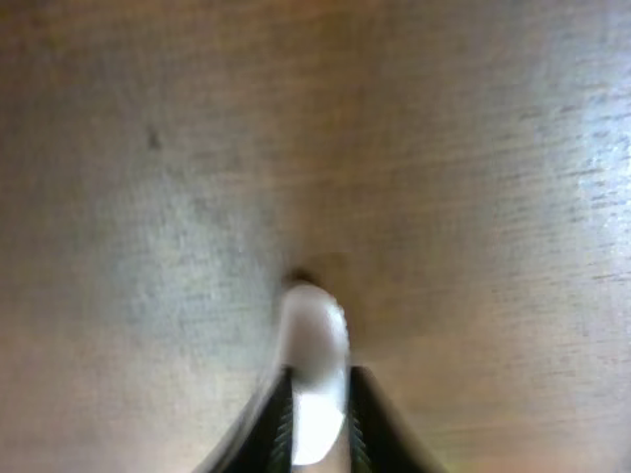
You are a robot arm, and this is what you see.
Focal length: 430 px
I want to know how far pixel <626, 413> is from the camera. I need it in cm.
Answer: Somewhere near 12.0 cm.
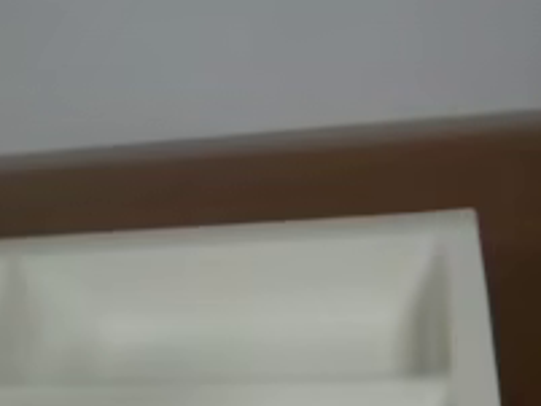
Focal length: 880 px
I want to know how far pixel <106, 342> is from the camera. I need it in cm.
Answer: Somewhere near 48.9 cm.
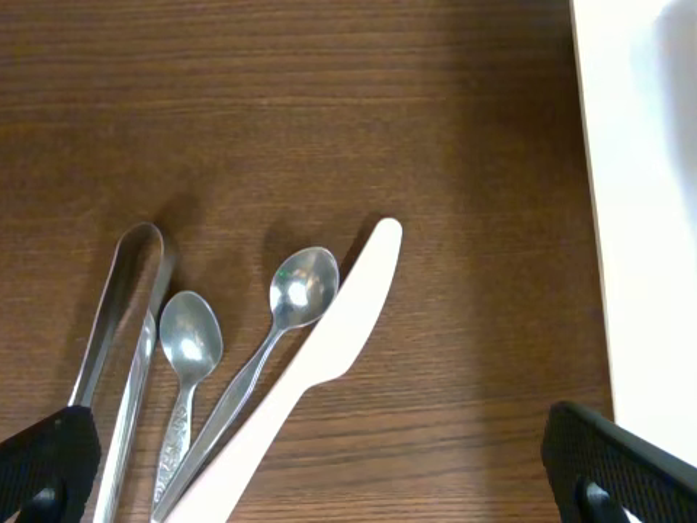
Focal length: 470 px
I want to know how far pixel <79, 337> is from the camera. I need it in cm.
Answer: Somewhere near 20.7 cm.
